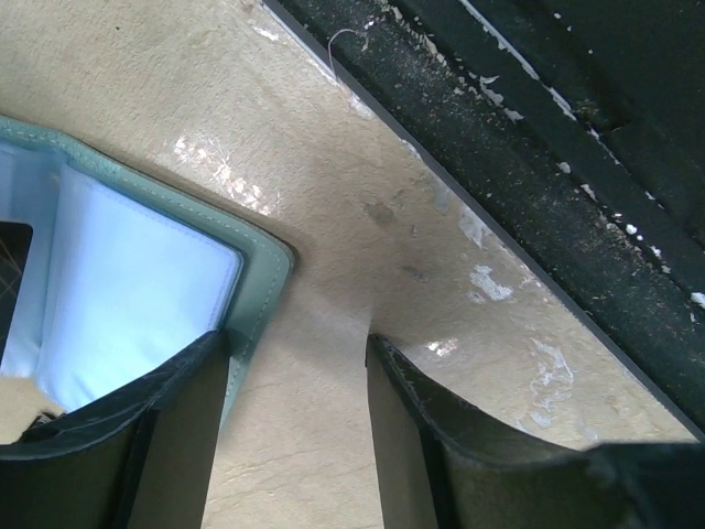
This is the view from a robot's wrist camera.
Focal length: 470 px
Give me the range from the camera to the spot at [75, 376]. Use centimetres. 16.3 centimetres
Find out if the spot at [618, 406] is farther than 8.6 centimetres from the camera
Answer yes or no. yes
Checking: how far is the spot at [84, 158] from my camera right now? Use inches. 5.4 inches
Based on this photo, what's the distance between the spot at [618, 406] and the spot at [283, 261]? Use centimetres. 11.1 centimetres
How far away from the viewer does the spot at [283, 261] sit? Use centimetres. 14.0 centimetres
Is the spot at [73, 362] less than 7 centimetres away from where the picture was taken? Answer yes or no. no
